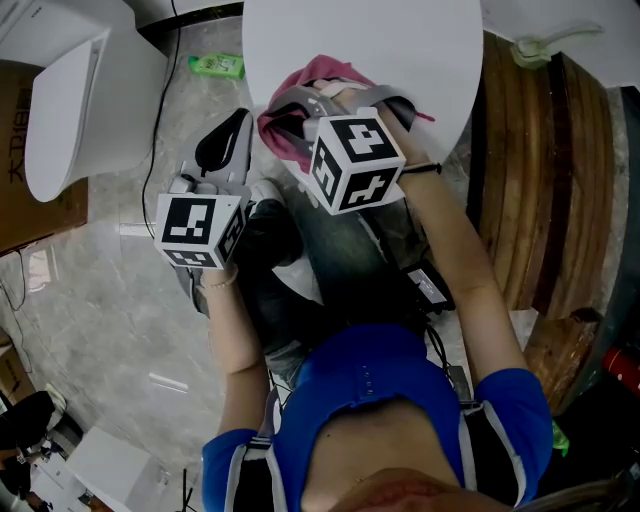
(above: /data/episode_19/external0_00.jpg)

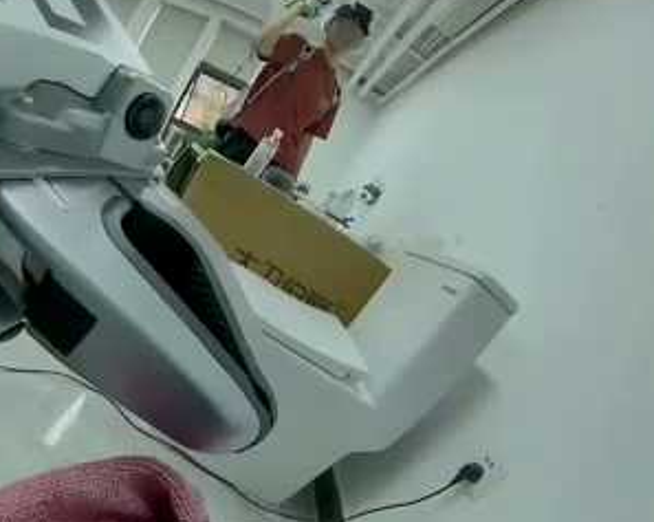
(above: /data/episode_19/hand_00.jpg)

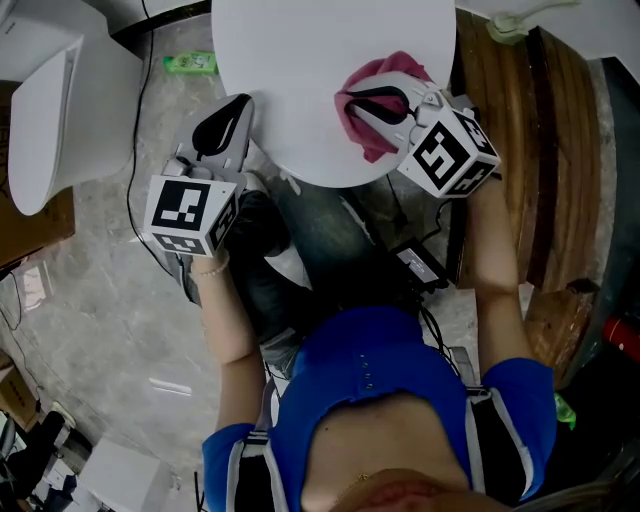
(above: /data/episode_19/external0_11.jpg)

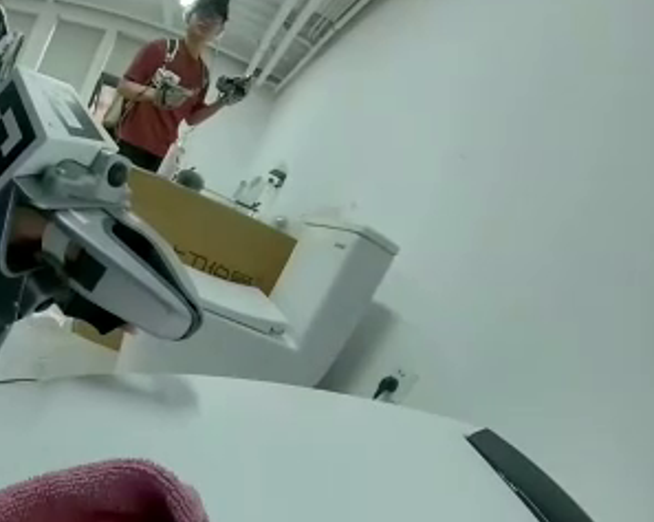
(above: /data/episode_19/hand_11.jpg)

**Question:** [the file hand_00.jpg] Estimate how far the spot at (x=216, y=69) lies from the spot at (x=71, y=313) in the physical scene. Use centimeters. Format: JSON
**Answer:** {"value_cm": 511.8}

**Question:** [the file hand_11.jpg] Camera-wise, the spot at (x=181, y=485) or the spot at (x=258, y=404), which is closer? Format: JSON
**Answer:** {"value": "spot at (x=181, y=485)"}

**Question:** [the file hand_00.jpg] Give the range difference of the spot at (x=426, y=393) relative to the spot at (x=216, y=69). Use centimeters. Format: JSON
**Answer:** {"value_cm": -359.8}

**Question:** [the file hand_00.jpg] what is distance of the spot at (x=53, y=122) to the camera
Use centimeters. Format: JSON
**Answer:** {"value_cm": 7.6}

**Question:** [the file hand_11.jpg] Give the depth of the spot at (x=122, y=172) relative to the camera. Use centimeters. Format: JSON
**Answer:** {"value_cm": 20.1}

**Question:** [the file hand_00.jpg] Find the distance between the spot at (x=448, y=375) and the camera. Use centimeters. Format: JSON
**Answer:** {"value_cm": 68.7}

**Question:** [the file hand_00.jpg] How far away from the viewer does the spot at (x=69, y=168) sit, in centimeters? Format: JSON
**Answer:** {"value_cm": 8.0}

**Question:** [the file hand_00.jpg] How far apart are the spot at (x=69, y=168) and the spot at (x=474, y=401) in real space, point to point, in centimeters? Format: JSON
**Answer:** {"value_cm": 84.5}

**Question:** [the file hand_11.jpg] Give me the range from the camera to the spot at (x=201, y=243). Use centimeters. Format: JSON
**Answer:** {"value_cm": 112.3}

